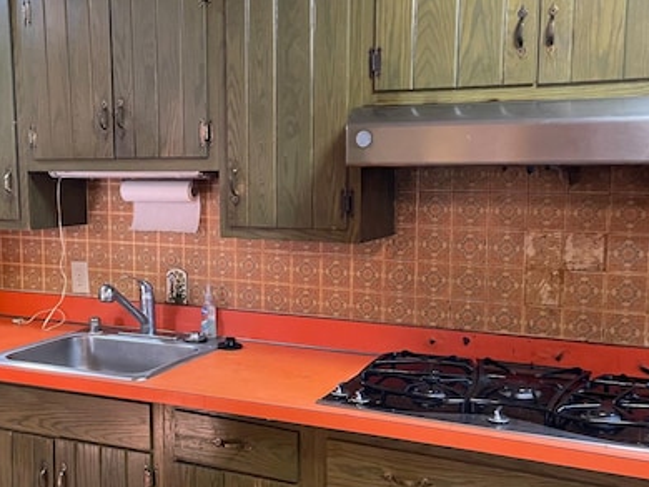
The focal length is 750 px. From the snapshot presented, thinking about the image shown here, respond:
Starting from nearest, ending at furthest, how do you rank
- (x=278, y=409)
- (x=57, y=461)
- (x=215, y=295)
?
(x=278, y=409) < (x=57, y=461) < (x=215, y=295)

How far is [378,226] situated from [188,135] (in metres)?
0.69

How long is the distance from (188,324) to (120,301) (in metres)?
0.27

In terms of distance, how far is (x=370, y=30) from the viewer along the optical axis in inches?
85.3

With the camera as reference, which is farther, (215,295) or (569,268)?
(215,295)

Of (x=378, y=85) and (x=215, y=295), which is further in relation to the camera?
(x=215, y=295)

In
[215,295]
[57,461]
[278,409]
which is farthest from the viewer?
[215,295]

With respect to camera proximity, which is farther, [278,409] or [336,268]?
[336,268]

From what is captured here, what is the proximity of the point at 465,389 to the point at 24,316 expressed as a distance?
1.94m

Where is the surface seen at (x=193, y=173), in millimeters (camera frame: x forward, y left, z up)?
(2486, 439, 234)

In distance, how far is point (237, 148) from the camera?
7.75 feet

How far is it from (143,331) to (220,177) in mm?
739

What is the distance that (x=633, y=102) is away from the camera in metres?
1.84

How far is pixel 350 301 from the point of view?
2.56 m

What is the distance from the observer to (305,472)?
199cm

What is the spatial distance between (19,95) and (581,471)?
7.23 feet

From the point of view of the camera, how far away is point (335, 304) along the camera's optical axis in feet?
8.45

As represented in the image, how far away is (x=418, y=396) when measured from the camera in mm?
1979

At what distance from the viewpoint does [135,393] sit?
2.13 m

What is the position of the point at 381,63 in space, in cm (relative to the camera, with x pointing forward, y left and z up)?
(216, -16, 51)

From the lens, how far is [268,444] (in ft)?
6.63

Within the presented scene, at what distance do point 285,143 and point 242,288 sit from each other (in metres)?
0.65

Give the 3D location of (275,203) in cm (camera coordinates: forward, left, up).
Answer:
(232, 15, 12)
